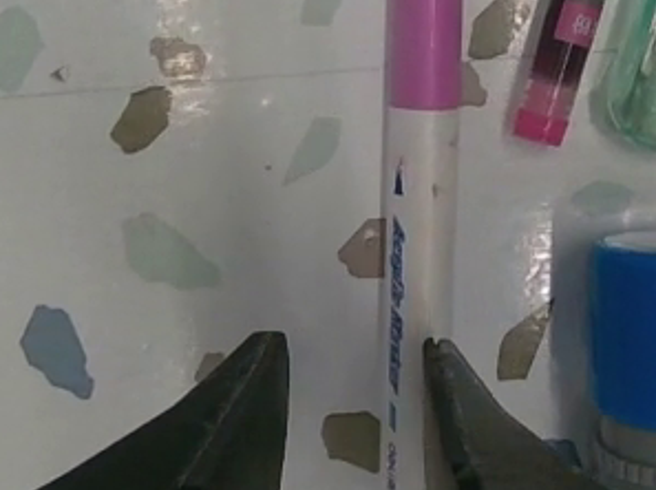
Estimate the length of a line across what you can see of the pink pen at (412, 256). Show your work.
Actual size ≈ 1.2 cm
Endpoints: (385, 256), (451, 258)
Apparent size = √((451 - 385)² + (258 - 256)²) = 66 px
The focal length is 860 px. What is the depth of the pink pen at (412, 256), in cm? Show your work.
Distance from the camera = focal length × actual size / apparent size = 860 × 1.2 / 66 = 15.6 cm
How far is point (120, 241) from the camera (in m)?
0.161
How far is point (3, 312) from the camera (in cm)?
16.2
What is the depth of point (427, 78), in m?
0.152
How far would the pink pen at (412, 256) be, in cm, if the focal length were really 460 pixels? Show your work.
Distance from the camera = focal length × actual size / apparent size = 460 × 1.2 / 66 = 8.4 cm
